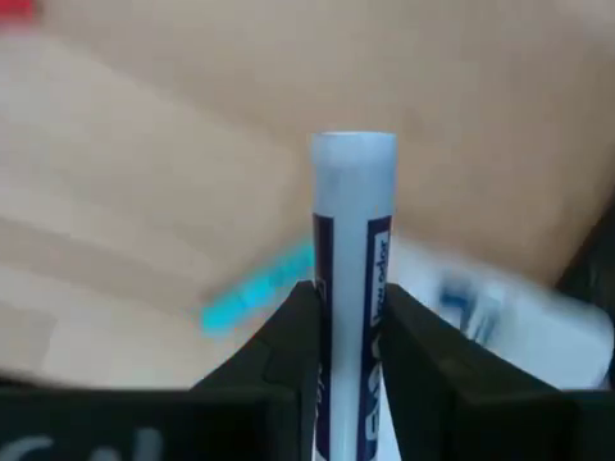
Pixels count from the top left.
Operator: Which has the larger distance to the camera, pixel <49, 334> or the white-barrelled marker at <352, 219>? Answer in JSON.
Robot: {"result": "pixel <49, 334>"}
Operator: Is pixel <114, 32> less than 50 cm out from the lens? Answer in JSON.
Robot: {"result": true}
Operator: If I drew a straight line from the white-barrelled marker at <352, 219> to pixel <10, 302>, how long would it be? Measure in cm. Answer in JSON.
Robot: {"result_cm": 23.8}
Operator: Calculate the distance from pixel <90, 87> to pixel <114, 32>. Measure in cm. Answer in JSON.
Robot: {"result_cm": 2.9}
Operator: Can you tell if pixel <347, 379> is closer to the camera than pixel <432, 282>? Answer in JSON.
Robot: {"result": true}
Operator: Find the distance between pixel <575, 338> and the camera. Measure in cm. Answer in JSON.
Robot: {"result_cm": 21.0}
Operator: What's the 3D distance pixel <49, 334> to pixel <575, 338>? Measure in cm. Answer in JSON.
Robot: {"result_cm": 29.3}
